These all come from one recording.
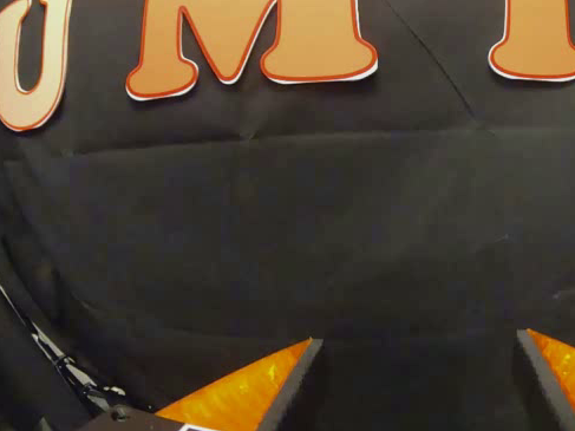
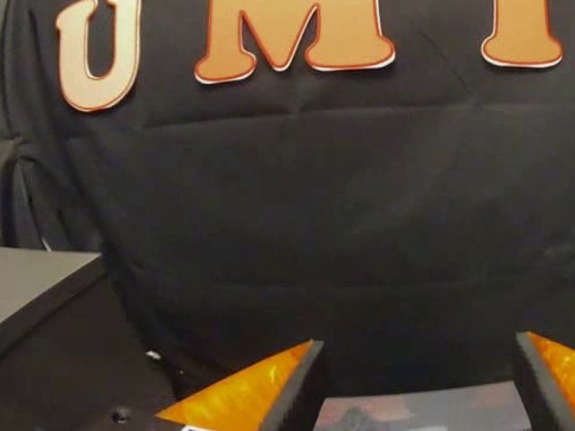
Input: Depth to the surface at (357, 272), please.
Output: The distance from the camera to the surface at (357, 272) is 31 in.
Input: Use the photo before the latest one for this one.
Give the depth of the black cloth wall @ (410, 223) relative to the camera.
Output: Seen from the camera, the black cloth wall @ (410, 223) lies at a depth of 22 in.
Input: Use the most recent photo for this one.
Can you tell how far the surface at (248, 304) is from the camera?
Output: The surface at (248, 304) appears at a camera distance of 35 in.
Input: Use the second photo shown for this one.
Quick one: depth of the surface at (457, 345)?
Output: The scene depth at the surface at (457, 345) is 31 in.
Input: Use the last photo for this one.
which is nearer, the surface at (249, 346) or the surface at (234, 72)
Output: Comparing the surface at (249, 346) with the surface at (234, 72), the nearer to the camera is the surface at (234, 72).
